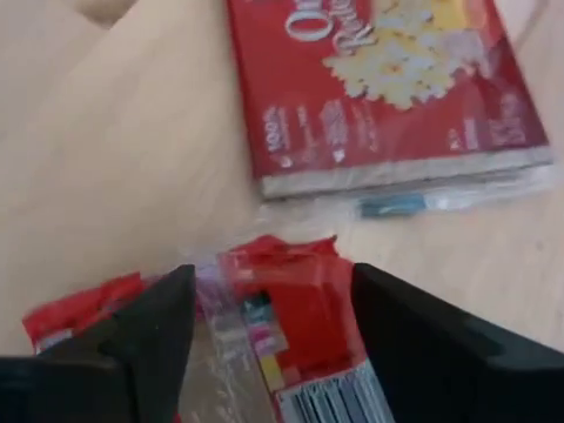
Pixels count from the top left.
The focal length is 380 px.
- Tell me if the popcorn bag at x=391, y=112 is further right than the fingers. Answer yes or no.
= yes
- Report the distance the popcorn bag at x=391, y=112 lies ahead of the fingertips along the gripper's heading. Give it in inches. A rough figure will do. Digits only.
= 2
